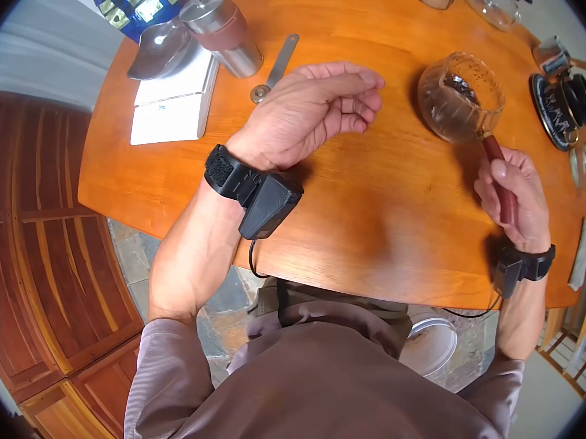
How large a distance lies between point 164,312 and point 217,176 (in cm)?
17.1

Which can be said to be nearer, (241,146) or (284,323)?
(241,146)

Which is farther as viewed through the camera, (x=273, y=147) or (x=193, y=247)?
(x=193, y=247)

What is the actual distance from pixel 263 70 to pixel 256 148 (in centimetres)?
13.8

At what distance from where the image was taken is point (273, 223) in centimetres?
20.0

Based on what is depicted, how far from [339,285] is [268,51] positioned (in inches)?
11.88

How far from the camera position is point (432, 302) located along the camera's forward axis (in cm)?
22.3

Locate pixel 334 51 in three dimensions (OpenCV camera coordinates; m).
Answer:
(0.052, -0.208, 0.218)

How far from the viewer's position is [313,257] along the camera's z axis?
0.805 ft

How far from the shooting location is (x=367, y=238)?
0.232m

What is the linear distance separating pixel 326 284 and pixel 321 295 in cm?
17.2

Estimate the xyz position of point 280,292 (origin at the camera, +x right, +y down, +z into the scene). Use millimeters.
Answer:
(-25, 154, 455)

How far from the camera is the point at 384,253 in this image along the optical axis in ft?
0.756

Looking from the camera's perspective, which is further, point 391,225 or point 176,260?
point 391,225

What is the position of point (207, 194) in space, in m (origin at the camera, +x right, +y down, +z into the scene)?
(-0.079, -0.023, 0.196)

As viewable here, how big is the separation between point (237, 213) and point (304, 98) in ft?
0.401

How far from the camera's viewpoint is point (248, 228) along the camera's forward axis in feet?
0.656

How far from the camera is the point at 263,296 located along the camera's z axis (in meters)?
0.459

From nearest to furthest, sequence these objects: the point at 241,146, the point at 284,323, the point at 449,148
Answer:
the point at 241,146
the point at 449,148
the point at 284,323

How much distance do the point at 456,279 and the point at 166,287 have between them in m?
0.335

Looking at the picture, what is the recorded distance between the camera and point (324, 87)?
0.153 m

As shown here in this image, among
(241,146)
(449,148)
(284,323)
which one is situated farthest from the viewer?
(284,323)

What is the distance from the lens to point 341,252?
239mm
